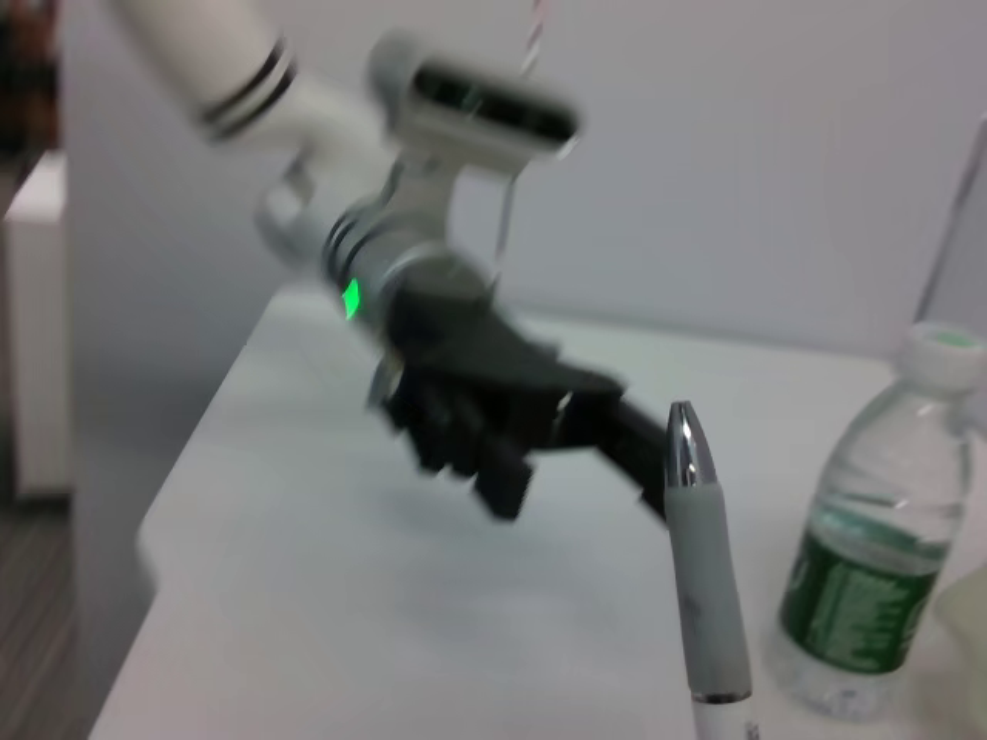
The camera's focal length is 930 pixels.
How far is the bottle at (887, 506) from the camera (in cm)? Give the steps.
Physical span ≈ 18.6 cm
Endpoints: (809, 708), (958, 327)
Apparent span = √((958 − 809)² + (708 − 327)²) = 409 px
Distance = focal length × physical span / apparent span = 930 × 18.6 / 409 = 42.3 cm
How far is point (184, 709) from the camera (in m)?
0.383
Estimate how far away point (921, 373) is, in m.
0.380
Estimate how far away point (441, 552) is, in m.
0.506
